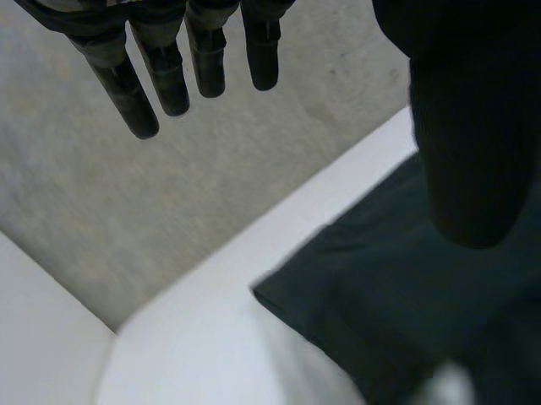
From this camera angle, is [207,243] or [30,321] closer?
[30,321]

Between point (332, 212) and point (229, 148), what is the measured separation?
0.245 meters

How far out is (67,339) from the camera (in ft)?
1.764

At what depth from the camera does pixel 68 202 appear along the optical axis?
60.2 centimetres

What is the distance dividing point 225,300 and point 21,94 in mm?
482

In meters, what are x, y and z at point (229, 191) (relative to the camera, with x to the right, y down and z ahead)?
(-0.084, -0.029, 0.670)

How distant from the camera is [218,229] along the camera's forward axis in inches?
26.86

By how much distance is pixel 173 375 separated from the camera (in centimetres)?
44.4

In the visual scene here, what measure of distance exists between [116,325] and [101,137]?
372 mm

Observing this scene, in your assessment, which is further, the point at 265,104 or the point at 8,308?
the point at 265,104

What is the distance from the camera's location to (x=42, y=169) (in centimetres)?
58.0

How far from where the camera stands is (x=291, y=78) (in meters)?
0.649

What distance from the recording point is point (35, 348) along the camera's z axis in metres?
0.471

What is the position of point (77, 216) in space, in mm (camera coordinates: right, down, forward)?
(-360, 21, 611)

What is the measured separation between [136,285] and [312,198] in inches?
15.46

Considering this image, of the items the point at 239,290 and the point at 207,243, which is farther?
the point at 207,243

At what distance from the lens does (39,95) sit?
555mm

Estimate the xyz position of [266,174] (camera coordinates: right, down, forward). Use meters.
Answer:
(-0.009, -0.064, 0.681)

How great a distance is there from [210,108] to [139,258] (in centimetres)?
32.6

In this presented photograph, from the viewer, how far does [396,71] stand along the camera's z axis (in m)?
0.698

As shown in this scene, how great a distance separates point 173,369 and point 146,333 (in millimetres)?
155
